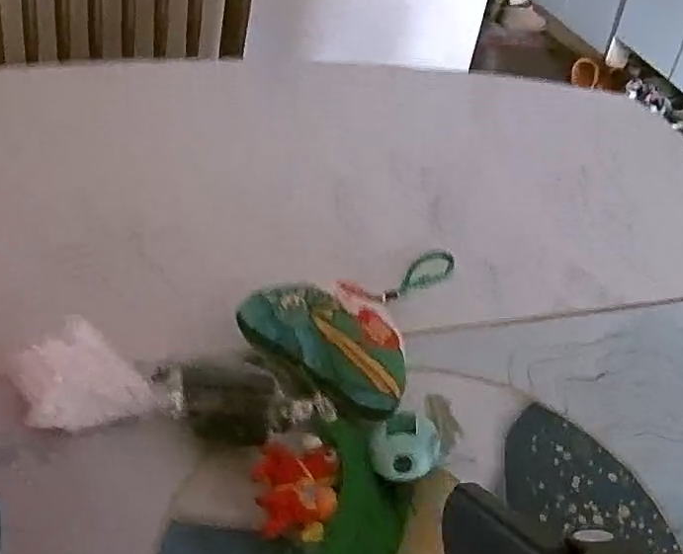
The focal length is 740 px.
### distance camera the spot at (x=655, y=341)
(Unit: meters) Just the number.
0.419

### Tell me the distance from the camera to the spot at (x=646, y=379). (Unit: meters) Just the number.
0.392

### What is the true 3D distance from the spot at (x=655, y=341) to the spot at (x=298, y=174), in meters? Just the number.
0.245

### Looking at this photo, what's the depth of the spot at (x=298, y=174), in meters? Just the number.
0.466

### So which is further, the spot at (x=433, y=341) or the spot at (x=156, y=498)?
spot at (x=433, y=341)

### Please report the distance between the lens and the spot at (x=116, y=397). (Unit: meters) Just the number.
0.296

